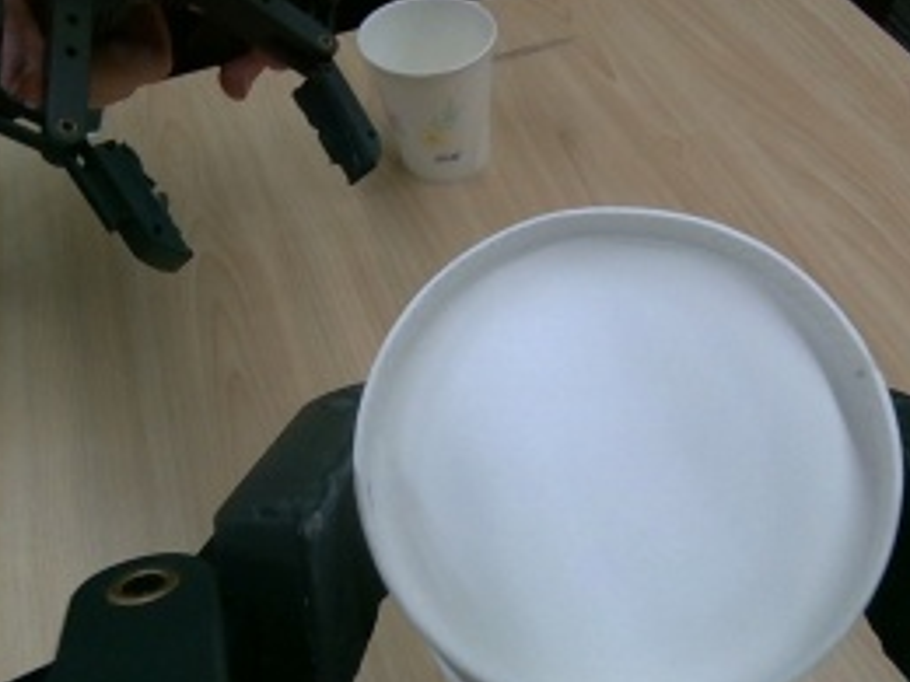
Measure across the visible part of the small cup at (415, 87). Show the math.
True span ≈ 6.3 cm
Opposite edges: (372, 87), (491, 87)
Span in pixels = 491 - 372 = 119 px
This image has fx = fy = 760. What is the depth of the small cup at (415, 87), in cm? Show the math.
Distance from the camera = focal length × true span / span in pixels = 760 × 6.3 / 119 = 40.2 cm
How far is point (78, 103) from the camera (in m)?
0.224
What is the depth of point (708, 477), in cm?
8.0
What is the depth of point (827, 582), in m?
0.074
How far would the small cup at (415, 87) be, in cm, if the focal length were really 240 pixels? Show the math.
Distance from the camera = focal length × true span / span in pixels = 240 × 6.3 / 119 = 12.7 cm
